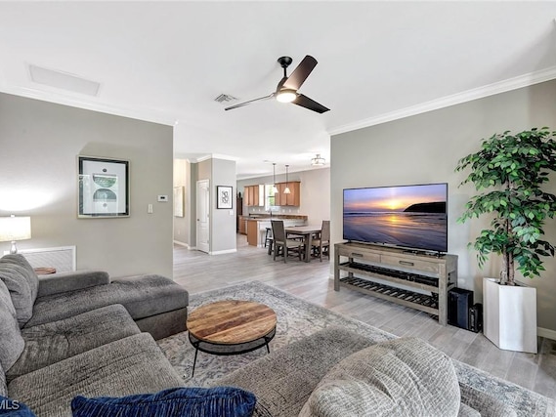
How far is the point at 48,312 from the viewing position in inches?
75.7

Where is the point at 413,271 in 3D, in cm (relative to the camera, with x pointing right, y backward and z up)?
(184, -370, -87)

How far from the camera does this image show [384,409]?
2.08ft

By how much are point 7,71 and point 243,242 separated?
23.8 ft

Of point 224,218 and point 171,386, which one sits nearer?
point 171,386

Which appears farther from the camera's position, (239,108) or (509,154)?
(239,108)

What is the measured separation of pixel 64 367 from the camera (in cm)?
132

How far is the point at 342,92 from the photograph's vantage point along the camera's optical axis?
3117mm

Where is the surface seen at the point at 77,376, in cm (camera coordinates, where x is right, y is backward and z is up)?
(-99, -125, -83)

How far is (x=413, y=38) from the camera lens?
7.07 ft

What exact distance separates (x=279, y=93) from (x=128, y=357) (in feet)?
7.34

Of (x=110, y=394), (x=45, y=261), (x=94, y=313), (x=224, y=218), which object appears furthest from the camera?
(x=224, y=218)

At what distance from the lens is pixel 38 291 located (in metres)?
2.19

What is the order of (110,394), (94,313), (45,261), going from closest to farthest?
(110,394), (94,313), (45,261)

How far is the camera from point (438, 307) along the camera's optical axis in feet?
10.1

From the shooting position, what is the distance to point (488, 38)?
218cm

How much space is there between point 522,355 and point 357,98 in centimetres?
302

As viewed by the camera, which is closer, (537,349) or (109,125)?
(537,349)

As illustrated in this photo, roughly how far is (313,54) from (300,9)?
54 cm

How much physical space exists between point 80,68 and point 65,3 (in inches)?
37.3

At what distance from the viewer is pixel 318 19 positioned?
1900 millimetres

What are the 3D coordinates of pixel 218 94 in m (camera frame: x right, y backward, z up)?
(-0.71, -3.07, 1.34)

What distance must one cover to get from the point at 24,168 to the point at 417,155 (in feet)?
15.7
